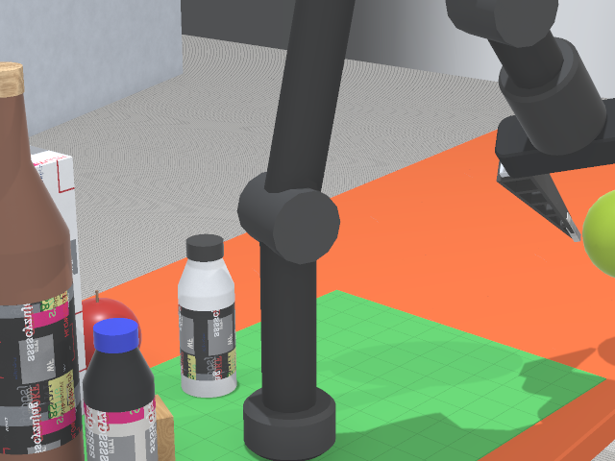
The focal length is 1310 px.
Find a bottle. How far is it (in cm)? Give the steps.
Pixel: (207, 320)
Edges: (205, 234), (208, 396)
Size in the image = √((208 − 205)² + (396 − 234)²) = 162 px
True size ≈ 13.3 cm
Depth = focal length × true size ÷ size in the image = 1310 × 13.3 ÷ 162 = 107.5 cm
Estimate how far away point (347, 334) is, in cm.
118.7
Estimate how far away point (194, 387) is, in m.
1.067
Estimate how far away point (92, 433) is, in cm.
88.9
